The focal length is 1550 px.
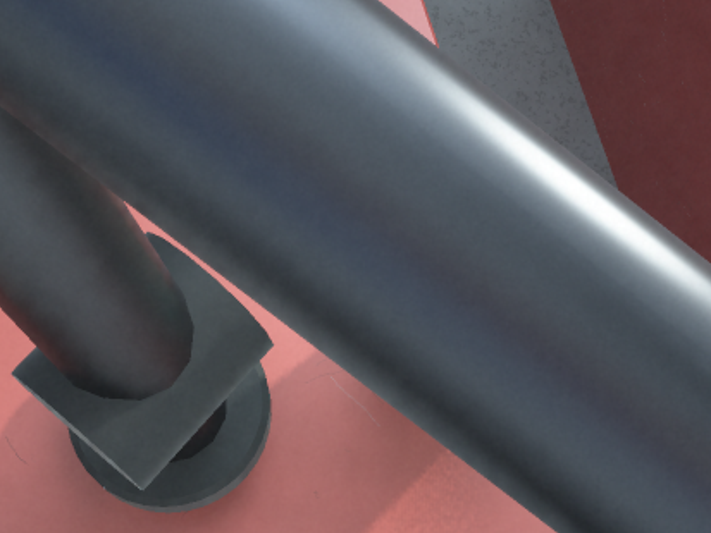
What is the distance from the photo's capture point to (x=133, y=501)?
0.872 metres

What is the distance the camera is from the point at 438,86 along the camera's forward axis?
0.999 feet

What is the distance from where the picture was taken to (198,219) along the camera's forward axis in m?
0.304

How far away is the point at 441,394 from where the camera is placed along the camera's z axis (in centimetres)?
30.6

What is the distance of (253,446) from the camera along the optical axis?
87.9 centimetres

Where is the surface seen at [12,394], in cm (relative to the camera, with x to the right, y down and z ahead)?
(-19.7, 7.3, 91.9)

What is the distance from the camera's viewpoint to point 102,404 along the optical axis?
2.374 feet

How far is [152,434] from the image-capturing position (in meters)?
0.736

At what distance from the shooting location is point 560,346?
297 millimetres

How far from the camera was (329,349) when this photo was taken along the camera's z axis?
316mm
